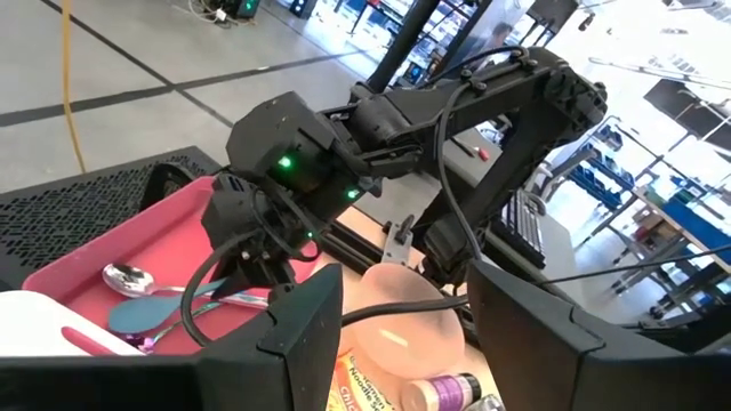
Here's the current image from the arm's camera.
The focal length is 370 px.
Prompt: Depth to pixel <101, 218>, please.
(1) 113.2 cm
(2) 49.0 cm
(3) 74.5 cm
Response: 3

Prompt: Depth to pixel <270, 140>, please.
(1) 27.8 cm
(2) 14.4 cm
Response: 1

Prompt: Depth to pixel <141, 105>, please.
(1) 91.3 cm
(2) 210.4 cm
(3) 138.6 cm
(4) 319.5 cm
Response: 2

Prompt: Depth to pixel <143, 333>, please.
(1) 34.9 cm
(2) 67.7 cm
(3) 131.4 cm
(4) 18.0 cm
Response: 1

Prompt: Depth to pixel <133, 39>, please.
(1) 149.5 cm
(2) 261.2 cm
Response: 2

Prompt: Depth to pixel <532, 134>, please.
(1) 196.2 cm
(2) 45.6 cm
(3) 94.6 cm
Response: 2

